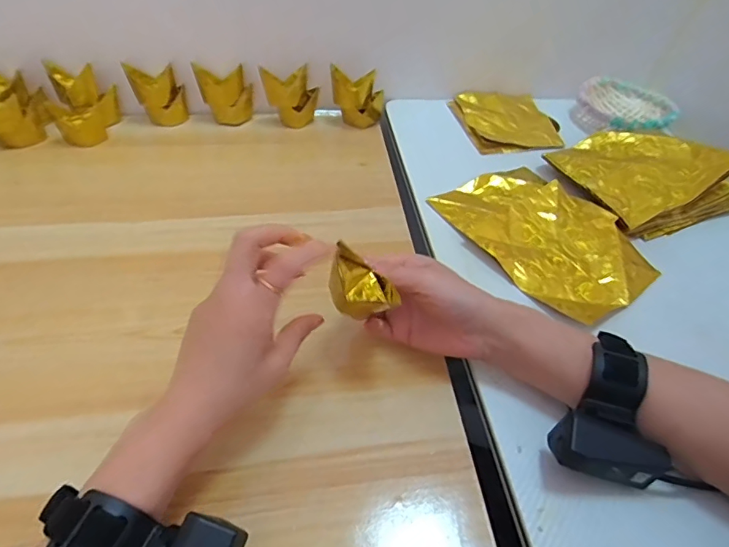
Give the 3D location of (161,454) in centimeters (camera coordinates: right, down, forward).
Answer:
(-11.6, 10.3, 27.7)

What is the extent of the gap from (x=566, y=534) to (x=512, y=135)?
479 millimetres

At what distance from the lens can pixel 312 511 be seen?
1.013 ft

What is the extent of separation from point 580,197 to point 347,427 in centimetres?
35.8

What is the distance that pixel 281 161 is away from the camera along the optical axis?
23.44 inches

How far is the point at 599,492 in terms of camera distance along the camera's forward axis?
1.055ft

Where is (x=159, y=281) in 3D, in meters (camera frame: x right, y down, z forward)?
(-0.181, 0.008, 0.439)

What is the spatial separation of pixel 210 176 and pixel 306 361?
291 mm

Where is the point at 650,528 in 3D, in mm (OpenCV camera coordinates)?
(188, 168, 304)

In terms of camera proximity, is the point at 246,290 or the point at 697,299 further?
the point at 697,299

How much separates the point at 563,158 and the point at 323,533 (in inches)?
18.33

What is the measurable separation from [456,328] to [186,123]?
1.511ft

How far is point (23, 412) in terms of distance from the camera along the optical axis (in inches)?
13.99

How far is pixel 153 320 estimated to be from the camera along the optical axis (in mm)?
412

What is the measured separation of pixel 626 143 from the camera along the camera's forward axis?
567 millimetres

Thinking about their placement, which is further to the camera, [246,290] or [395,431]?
[395,431]

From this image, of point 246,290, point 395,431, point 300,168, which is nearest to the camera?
point 246,290

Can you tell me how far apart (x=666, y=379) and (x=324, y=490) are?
9.42 inches

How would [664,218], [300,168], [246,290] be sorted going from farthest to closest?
[300,168], [664,218], [246,290]

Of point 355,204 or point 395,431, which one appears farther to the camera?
point 355,204

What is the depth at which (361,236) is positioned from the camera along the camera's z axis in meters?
0.491

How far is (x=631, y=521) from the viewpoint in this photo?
1.010 ft

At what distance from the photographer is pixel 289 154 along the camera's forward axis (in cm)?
60.3
